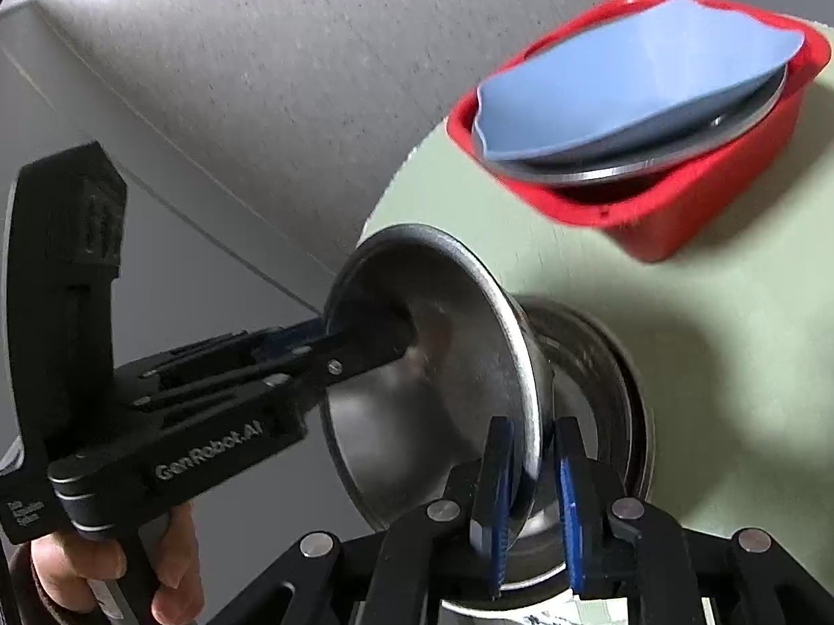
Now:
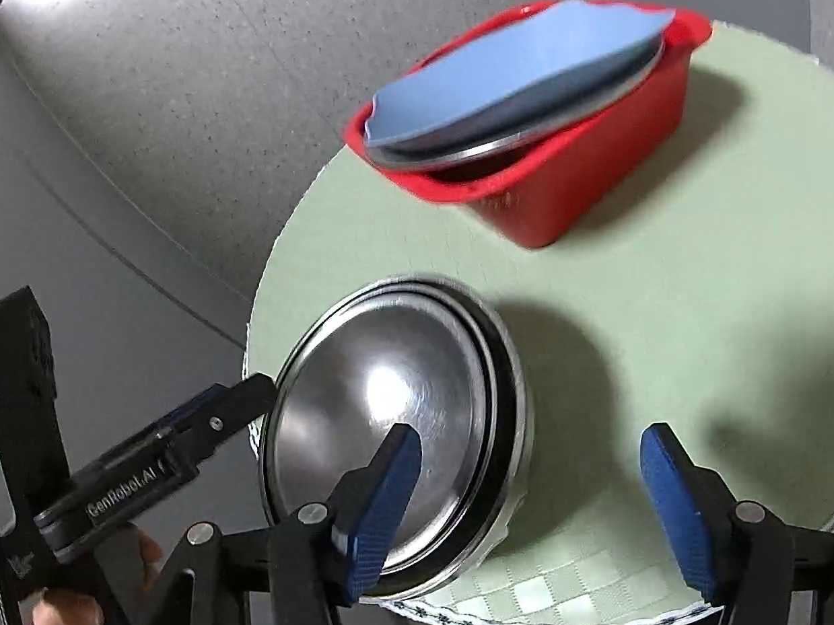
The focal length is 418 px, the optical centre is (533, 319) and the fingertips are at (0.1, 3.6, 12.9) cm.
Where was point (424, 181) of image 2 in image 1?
[547, 197]
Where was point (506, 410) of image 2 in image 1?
[639, 428]
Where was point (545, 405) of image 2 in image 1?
[664, 423]
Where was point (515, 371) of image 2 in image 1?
[640, 390]
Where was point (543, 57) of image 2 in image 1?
[659, 66]
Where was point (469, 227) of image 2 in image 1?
[581, 233]
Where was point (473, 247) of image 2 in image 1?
[585, 254]
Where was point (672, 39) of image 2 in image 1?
[795, 64]
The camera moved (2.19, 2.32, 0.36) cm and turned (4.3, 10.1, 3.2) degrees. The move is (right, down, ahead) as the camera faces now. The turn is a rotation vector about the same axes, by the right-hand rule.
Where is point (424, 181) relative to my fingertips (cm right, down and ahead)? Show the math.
Match in image 1: (547, 197)
Lens distortion: too large to triangulate
Depth ~ 18.0 cm
Right of the camera ~ -5.0 cm
Down from the camera ~ -6.4 cm
From the fingertips = (right, down, depth) - fingertips = (-5.0, -6.4, 18.0) - (0.1, 3.6, 12.9) = (-5.1, -10.0, 5.1) cm
Would closing now pinch that exact spot? no
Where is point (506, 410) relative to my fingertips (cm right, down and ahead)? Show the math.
Match in image 1: (639, 428)
Lens distortion: too large to triangulate
Depth ~ 13.1 cm
Right of the camera = (x - centre x) * depth / focal length = (506 - 533) * 13.1 / 418 = -0.8 cm
Down from the camera = (y - centre y) * depth / focal length = (410 - 319) * 13.1 / 418 = 2.9 cm
From the fingertips = (right, down, depth) - fingertips = (-0.8, 2.9, 13.1) - (0.1, 3.6, 12.9) = (-0.9, -0.7, 0.2) cm
Would closing now pinch that exact spot? yes
